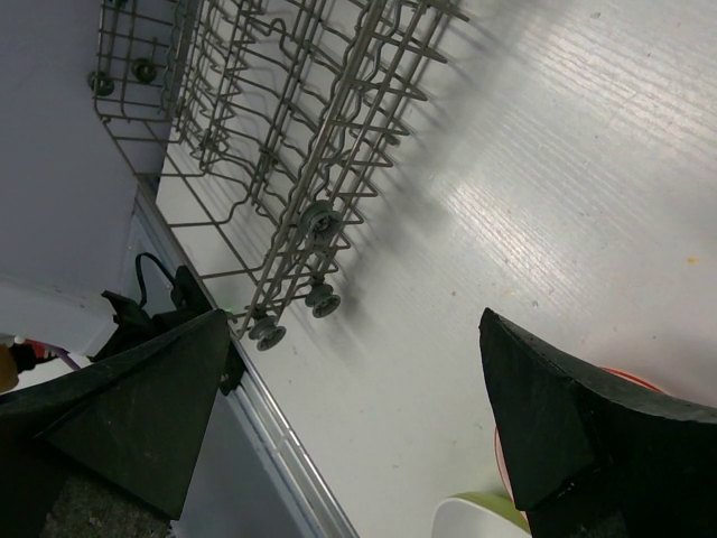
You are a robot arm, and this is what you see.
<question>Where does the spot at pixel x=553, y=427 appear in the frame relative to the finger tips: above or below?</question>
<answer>Below.</answer>
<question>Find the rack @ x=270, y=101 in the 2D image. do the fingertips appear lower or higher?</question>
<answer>Lower.</answer>
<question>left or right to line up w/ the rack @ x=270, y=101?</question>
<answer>Left.</answer>
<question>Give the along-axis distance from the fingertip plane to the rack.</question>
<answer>35.1 cm.</answer>
